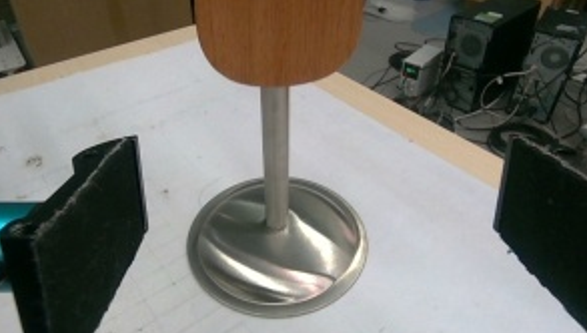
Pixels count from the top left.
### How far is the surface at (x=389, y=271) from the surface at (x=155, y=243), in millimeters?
It's about 191mm.

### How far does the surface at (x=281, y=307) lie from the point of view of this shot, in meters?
Approximately 0.315m.

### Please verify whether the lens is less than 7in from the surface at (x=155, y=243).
no

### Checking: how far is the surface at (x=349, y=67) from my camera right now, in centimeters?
The surface at (x=349, y=67) sits about 206.4cm away.

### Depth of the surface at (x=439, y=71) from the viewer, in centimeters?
Estimated at 174.2cm.

